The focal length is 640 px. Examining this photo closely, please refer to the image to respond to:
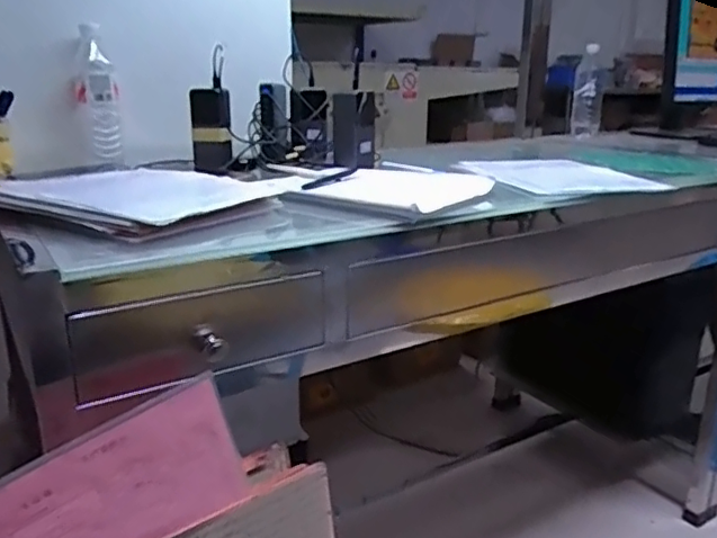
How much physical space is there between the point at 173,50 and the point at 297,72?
0.275m

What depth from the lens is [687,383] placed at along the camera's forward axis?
58.90 inches

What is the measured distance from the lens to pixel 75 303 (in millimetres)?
565

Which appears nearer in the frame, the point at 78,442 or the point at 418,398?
the point at 78,442

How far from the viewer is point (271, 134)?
1101 millimetres

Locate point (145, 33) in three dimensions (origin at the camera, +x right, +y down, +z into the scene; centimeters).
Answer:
(-35.6, -39.4, 106.8)

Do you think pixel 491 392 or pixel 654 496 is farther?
pixel 491 392

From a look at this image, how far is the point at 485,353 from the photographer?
1.885 meters

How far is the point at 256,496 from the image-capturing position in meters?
0.630

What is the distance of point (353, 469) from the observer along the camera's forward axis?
150.4 cm

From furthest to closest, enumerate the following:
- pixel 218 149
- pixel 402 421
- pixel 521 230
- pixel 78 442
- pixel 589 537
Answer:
pixel 402 421, pixel 589 537, pixel 218 149, pixel 521 230, pixel 78 442

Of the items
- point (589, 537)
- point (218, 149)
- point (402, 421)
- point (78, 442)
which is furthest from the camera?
point (402, 421)

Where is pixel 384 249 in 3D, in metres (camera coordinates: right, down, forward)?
(0.029, -0.022, 0.725)

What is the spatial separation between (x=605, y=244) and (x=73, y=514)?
77.5 cm

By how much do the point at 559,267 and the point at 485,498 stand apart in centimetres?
65.5

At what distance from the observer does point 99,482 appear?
53.4cm

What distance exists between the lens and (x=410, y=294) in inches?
31.46

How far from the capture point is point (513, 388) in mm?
1854

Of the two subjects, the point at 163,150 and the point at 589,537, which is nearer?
the point at 163,150

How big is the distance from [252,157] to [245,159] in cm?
1.6

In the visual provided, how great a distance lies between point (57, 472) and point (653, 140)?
63.92 inches

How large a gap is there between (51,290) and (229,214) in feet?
0.724

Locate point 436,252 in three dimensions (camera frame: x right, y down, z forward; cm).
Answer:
(9.6, -2.0, 78.7)
